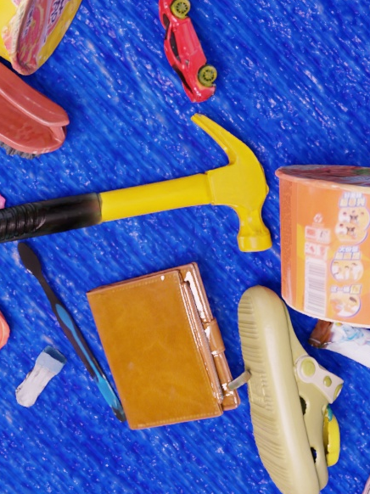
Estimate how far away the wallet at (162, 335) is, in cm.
67.4
